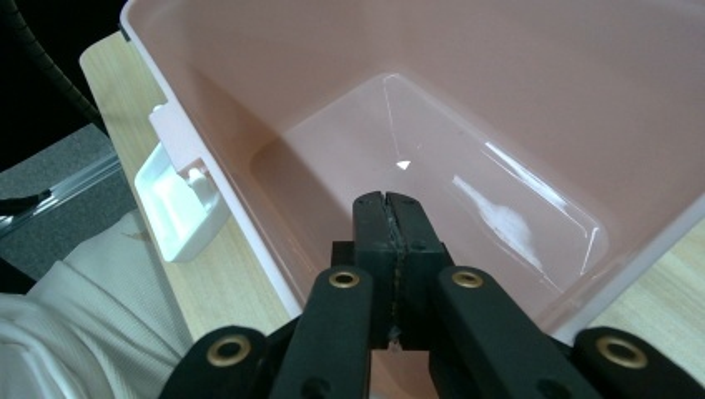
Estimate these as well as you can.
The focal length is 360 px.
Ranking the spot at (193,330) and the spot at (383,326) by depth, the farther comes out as the spot at (193,330).
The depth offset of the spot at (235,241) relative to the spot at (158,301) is -7.6cm.
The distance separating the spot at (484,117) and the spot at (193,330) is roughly 22.6cm.
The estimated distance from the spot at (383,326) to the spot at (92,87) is 41.8cm.
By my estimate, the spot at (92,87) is 36.5cm from the camera.
